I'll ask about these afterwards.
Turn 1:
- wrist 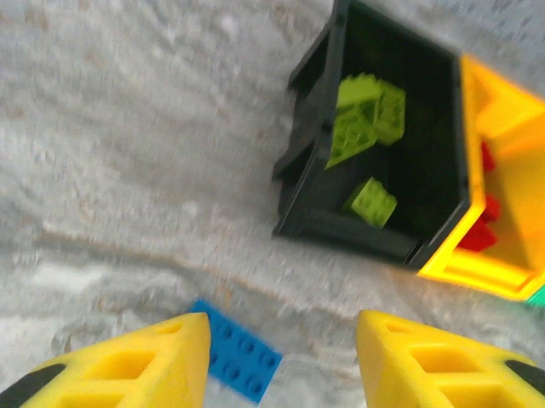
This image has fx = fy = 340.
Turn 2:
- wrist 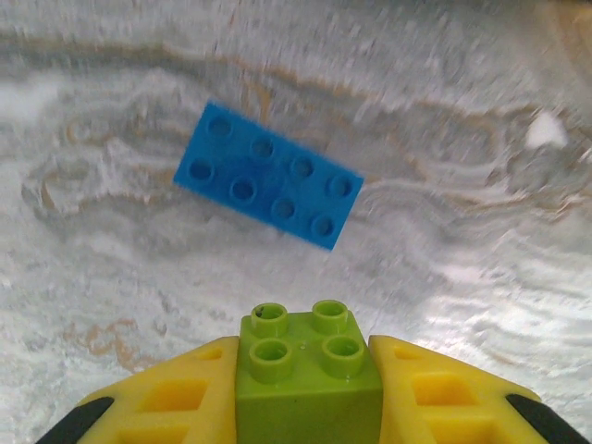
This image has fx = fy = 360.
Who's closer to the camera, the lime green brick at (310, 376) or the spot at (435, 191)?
lime green brick at (310, 376)

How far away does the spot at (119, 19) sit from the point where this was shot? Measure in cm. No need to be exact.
14

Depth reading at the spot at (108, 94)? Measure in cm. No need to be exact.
14

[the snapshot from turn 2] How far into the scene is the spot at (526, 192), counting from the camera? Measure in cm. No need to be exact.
17

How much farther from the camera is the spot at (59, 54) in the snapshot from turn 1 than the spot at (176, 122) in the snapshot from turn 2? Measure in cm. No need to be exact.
8

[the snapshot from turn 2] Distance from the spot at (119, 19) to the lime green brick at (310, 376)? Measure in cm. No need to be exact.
14

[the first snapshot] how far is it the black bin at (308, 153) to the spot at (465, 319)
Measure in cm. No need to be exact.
22

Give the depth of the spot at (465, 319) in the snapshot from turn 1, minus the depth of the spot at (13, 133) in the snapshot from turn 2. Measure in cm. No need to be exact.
17

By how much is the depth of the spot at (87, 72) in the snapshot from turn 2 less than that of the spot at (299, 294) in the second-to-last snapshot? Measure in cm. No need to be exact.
11

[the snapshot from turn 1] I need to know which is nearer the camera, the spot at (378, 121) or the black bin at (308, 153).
black bin at (308, 153)

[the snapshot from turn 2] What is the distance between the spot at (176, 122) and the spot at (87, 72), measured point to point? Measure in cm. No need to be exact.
4

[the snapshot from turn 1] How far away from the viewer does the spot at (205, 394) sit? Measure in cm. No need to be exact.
20

